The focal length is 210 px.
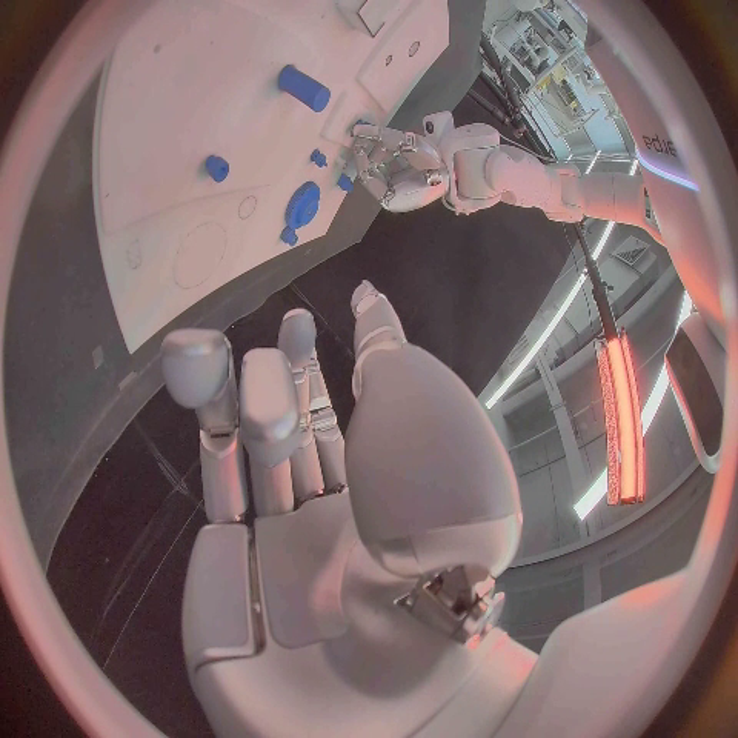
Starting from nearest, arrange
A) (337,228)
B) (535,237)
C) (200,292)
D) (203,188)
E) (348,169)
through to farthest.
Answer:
(203,188) → (200,292) → (348,169) → (337,228) → (535,237)

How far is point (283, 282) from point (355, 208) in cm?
24.2

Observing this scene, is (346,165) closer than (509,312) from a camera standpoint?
Yes

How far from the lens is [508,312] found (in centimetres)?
102.1

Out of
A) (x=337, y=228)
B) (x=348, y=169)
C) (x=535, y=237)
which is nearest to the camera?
(x=348, y=169)

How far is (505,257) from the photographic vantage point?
2.983 feet

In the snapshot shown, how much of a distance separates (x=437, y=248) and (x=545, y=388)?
221.0cm

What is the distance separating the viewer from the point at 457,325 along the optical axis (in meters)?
1.074

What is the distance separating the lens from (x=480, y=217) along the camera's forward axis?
842 mm

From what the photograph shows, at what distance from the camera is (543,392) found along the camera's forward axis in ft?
6.447

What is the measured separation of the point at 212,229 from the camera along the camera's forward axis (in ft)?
0.476

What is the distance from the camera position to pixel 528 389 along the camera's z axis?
2019mm

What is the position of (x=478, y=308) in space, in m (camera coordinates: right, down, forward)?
(0.649, -0.270, 1.028)

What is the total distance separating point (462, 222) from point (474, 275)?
0.237m

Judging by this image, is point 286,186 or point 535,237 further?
point 535,237

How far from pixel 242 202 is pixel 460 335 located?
1.155 m

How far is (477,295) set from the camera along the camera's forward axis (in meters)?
1.004

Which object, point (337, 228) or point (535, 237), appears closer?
point (337, 228)

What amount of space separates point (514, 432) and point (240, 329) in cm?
286.6

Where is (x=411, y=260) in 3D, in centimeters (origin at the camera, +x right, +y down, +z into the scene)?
(24.3, -43.3, 96.2)

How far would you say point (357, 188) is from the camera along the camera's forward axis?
1.249 feet

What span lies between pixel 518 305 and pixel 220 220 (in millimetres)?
1373

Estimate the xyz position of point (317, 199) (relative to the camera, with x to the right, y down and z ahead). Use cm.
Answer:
(-6.4, -19.2, 25.1)
